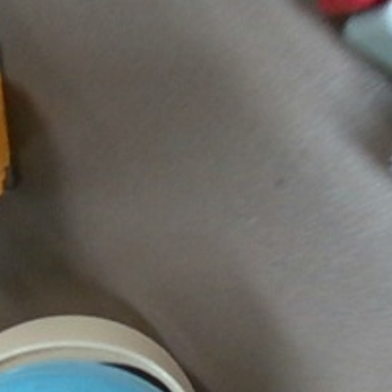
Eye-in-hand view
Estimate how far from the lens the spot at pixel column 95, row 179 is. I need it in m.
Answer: approx. 0.156 m
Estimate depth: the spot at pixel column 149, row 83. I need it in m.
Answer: approx. 0.154 m
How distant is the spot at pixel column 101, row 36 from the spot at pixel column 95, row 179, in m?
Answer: approx. 0.029 m
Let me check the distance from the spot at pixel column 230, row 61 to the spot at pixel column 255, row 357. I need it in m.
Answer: approx. 0.062 m
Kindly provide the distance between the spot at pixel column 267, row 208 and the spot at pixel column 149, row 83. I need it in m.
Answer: approx. 0.035 m
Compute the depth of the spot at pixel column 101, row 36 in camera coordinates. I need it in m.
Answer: approx. 0.152 m
